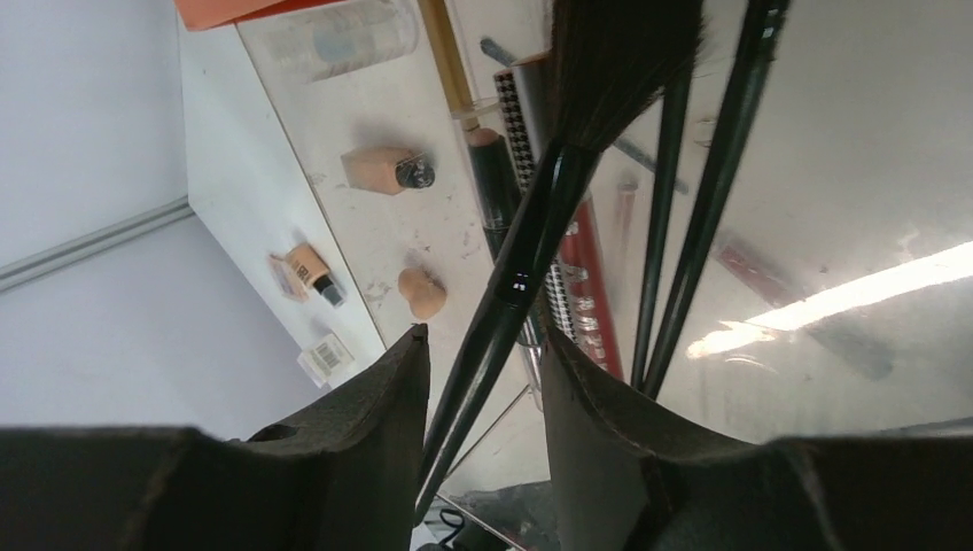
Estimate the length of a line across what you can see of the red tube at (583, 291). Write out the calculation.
Real span ≈ 1.2 cm
Edges: (569, 294), (605, 287)
Span in the image = √((605 − 569)² + (294 − 287)²) = 37 px
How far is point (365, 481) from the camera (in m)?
0.066
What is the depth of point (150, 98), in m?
0.694
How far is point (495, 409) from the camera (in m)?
0.553
